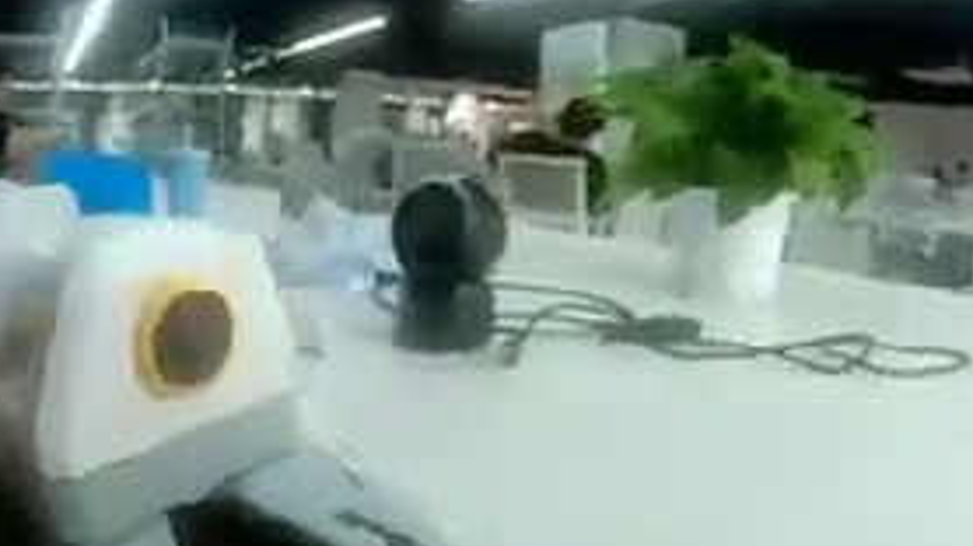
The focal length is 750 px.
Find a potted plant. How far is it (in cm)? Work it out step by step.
Position in the image: (736, 131)
Opposite edges: (651, 196), (869, 133)
Size in the image = √((869 − 651)² + (196 − 133)²) = 227 px
Actual size ≈ 28.3 cm
Depth = focal length × actual size / size in the image = 750 × 28.3 / 227 = 93.5 cm
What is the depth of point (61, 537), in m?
0.125
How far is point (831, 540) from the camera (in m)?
0.300
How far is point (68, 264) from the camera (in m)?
0.129
